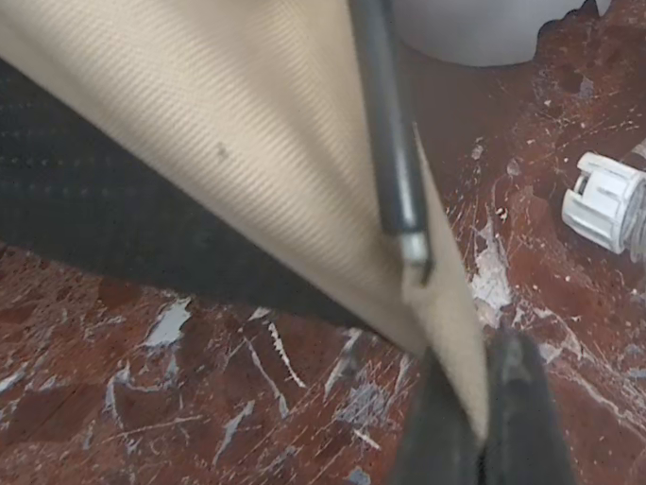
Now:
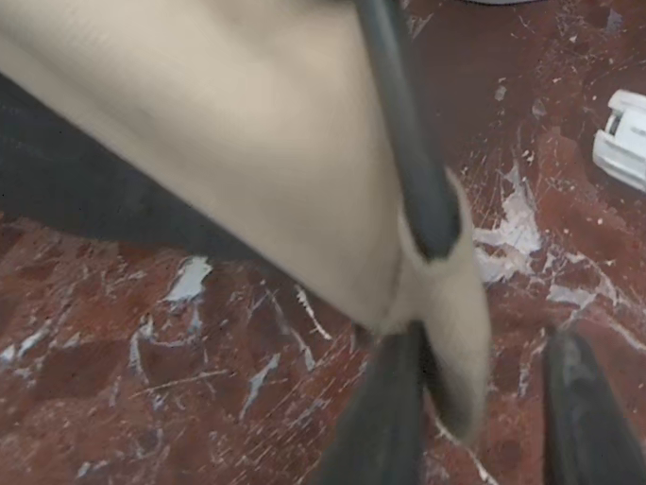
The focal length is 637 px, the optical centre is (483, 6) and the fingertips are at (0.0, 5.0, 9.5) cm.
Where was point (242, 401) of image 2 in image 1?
[215, 447]
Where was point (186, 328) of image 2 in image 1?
[163, 373]
